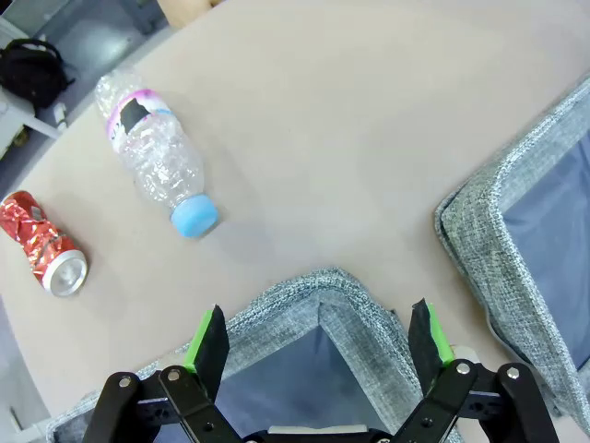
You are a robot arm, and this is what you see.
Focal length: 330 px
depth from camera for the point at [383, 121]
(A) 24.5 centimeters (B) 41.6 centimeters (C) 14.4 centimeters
(A) 24.5 centimeters
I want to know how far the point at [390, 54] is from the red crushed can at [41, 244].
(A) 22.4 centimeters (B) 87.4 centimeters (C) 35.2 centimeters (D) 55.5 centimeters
(C) 35.2 centimeters
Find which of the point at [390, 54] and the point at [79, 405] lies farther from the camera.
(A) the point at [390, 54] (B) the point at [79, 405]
(A) the point at [390, 54]
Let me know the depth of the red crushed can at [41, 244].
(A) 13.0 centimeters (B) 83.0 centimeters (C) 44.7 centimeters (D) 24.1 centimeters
(D) 24.1 centimeters
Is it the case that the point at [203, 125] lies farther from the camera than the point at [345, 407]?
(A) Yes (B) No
(A) Yes
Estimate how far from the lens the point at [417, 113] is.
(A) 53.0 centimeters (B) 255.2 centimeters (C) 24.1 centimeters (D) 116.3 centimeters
(C) 24.1 centimeters
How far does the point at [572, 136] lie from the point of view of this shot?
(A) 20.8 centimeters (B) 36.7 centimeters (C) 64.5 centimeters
(A) 20.8 centimeters
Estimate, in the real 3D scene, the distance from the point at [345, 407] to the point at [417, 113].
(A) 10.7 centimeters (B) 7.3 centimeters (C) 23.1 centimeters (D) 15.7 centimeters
(C) 23.1 centimeters
